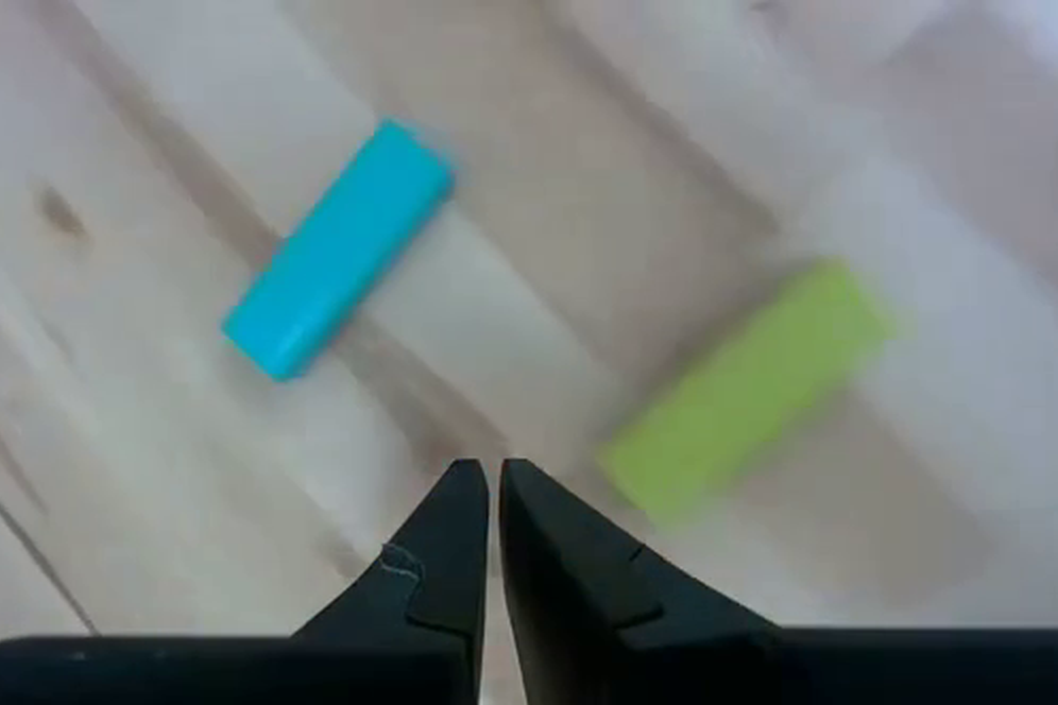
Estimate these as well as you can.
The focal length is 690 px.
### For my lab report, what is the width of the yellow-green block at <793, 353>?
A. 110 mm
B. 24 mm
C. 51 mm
B

